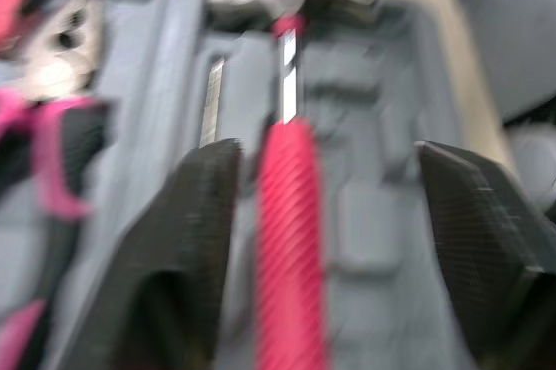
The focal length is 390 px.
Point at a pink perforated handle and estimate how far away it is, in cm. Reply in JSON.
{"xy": [293, 350], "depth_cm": 10.9}
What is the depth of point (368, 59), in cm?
19.2
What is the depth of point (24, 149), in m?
0.139
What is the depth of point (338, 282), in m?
0.141
